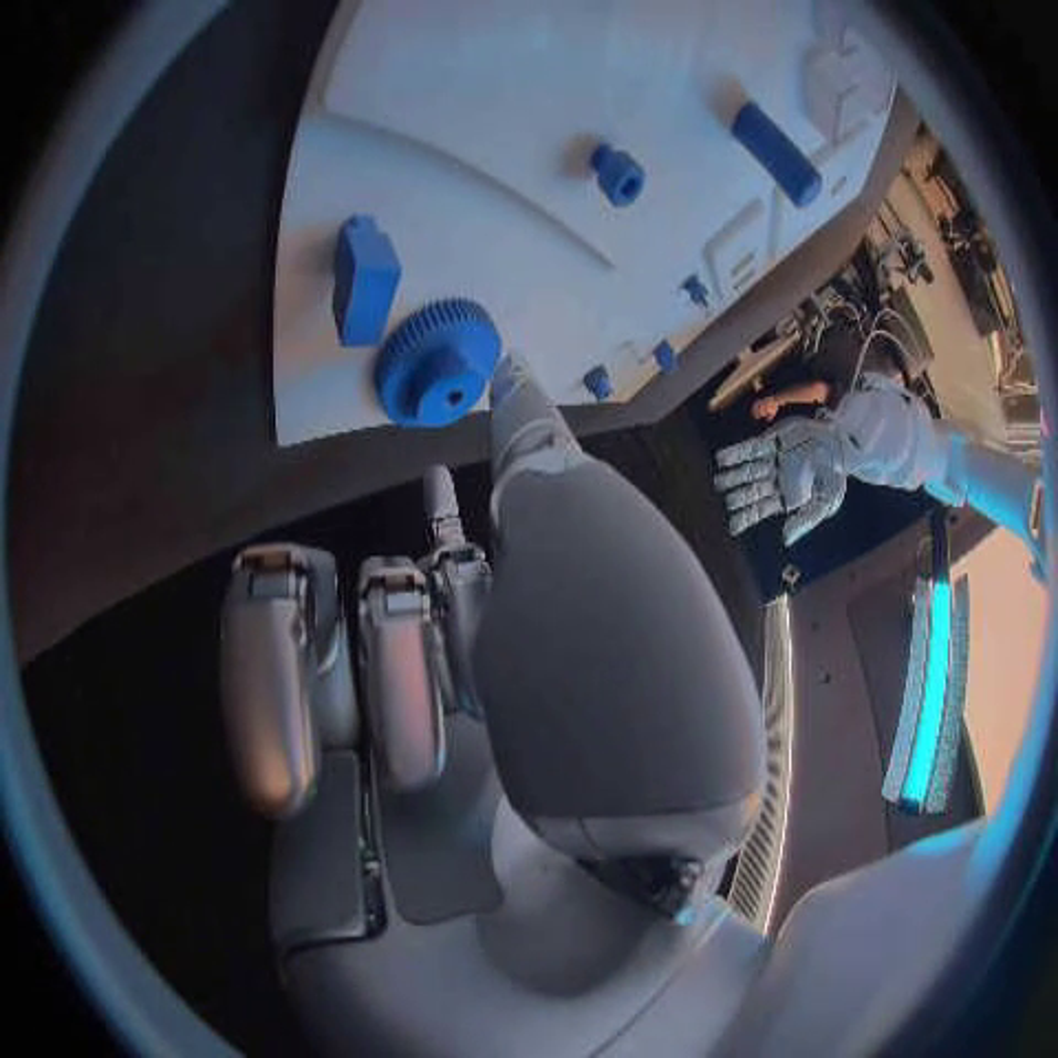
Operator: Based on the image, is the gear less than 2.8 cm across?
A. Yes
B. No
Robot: B
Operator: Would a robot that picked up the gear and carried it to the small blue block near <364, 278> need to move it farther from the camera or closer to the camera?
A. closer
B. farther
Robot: A
